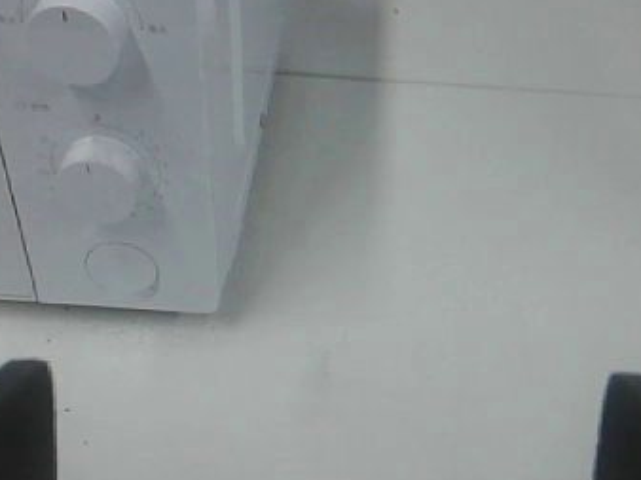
Which side of the photo, top or bottom, should a crop start from so that the round button located at 122,268 disappears before the timer knob located at 76,31?
bottom
Does the round button located at 122,268 appear somewhere other than left of the photo's centre?
no
If the timer knob located at 76,31 were slid sideways to the farther side edge of the photo, which edge would it reach, right or left?
right
